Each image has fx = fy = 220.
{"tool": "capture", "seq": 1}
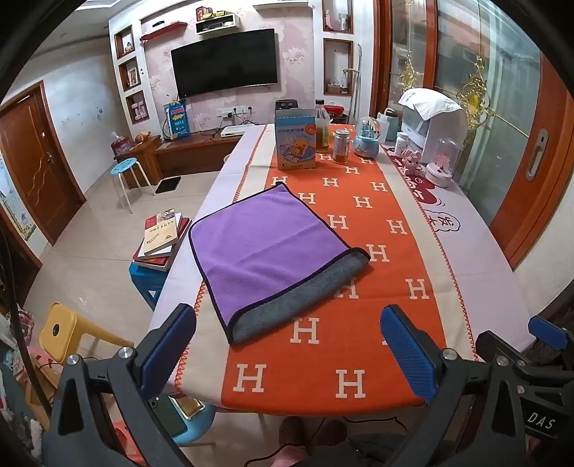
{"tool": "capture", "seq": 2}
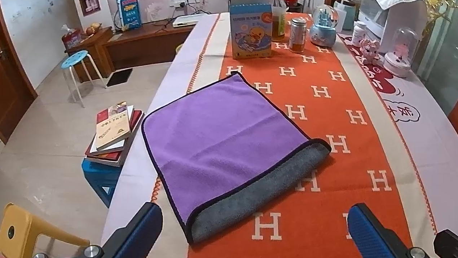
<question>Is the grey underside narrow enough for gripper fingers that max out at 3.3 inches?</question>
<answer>yep</answer>
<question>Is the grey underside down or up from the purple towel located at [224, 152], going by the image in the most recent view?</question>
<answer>down</answer>
